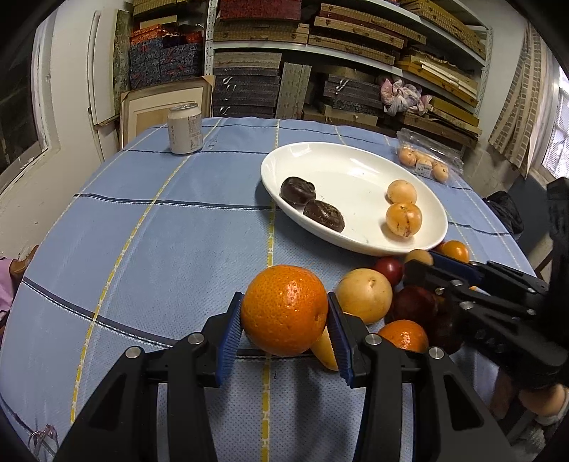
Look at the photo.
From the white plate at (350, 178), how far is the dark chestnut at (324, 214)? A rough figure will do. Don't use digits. Six inches
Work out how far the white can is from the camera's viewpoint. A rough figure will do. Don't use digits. Twelve inches
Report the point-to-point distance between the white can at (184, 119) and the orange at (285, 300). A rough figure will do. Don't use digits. Fourteen inches
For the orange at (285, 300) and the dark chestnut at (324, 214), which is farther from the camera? The dark chestnut
